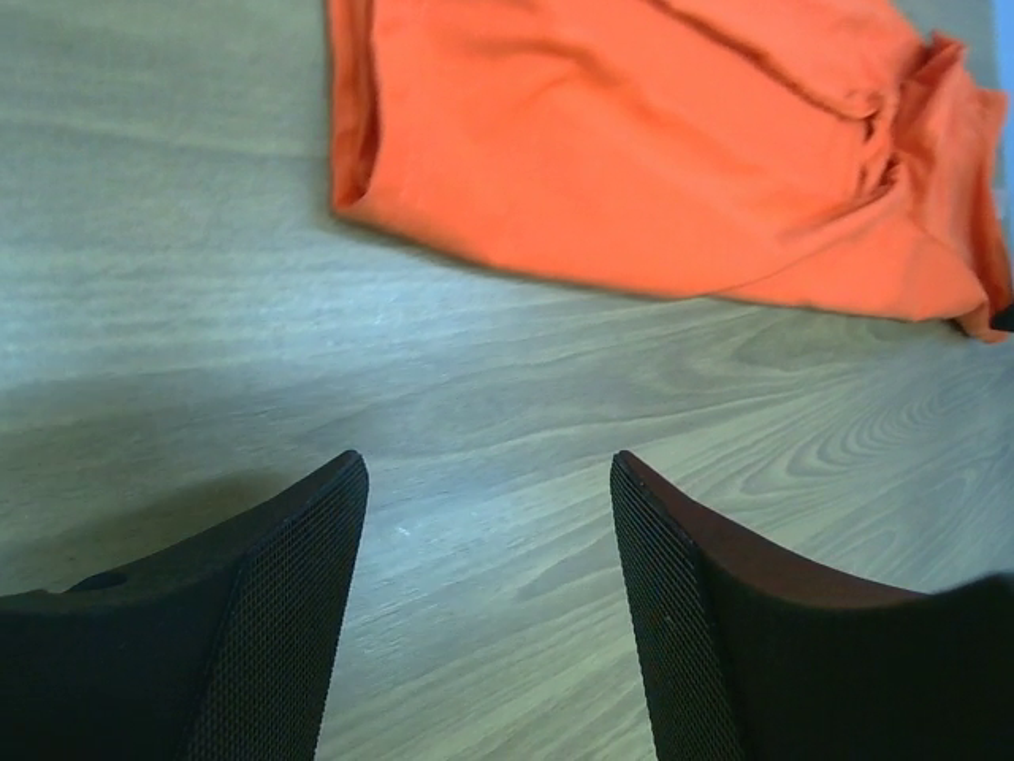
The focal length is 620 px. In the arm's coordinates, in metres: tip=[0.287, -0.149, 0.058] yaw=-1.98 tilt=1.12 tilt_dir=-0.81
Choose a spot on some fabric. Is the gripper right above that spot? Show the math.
Fabric: pixel (794, 154)
Where the gripper would land: (392, 455)
Error right in the picture: about 0.242 m
Error up in the picture: about 0.163 m
Picture right, in the arm's axes = (cos(yaw), sin(yaw)) = (cos(-1.98), sin(-1.98)) = (-0.398, -0.917)
Picture up, in the arm's axes = (-sin(yaw), cos(yaw)) = (0.917, -0.398)
Move = error right * picture right + error up * picture up = 0.242 * (-0.398, -0.917) + 0.163 * (0.917, -0.398) = (0.053, -0.287) m
Goal = tip + move = (0.287, -0.149) + (0.053, -0.287) = (0.340, -0.436) m
Length of the move = sqrt(0.053^2 + (-0.287)^2) = 0.292 m
Lined up (within 0.02 m)? 0.292 >= 0.02, so no
